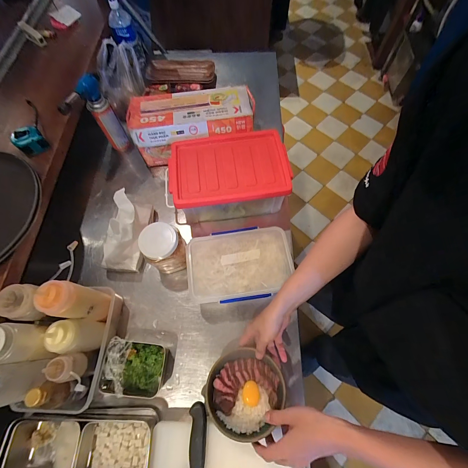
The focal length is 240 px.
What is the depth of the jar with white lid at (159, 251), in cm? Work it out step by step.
Opposite edges: (163, 222), (163, 273)
True size ≈ 13.0 cm
Size in the image = 273 - 222 = 51 px
Depth = focal length · true size / size in the image = 240 · 13.0 / 51 = 61.2 cm
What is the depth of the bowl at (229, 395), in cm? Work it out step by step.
Opposite edges: (244, 347), (244, 442)
True size ≈ 19.6 cm
Size in the image = 442 - 347 = 95 px
Depth = focal length · true size / size in the image = 240 · 19.6 / 95 = 49.5 cm
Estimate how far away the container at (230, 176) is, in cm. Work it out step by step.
Opposite edges: (168, 186), (292, 170)
True size ≈ 36.1 cm
Size in the image = √((292 - 168)² + (186 - 170)²) = 125 px
Depth = focal length · true size / size in the image = 240 · 36.1 / 125 = 69.3 cm
